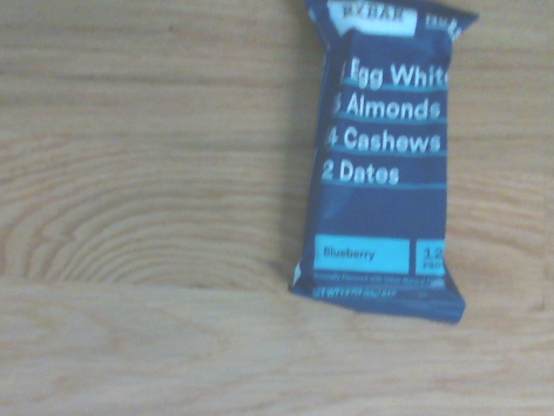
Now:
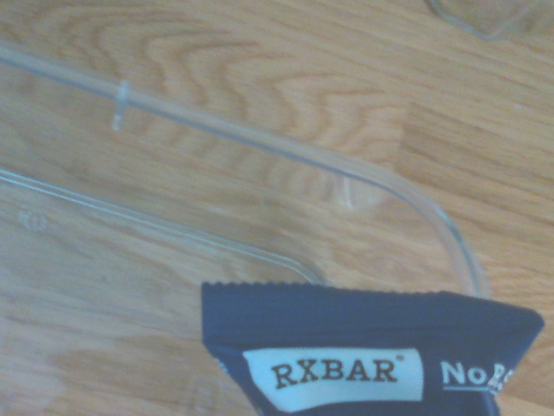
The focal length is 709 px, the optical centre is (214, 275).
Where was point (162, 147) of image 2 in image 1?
out of view
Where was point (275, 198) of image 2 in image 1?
out of view
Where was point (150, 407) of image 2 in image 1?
out of view
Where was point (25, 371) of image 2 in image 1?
out of view
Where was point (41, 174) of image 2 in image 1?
out of view
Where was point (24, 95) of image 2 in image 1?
out of view
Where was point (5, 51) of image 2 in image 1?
out of view
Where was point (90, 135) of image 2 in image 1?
out of view
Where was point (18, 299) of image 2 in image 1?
out of view
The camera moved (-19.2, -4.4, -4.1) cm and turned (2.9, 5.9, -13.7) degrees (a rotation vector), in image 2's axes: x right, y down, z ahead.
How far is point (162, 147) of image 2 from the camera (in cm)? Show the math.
Same point in image 1: out of view, so can't triangulate
Depth ≈ 26.7 cm
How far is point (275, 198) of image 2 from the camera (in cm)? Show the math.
Same point in image 1: out of view, so can't triangulate
Depth ≈ 27.4 cm
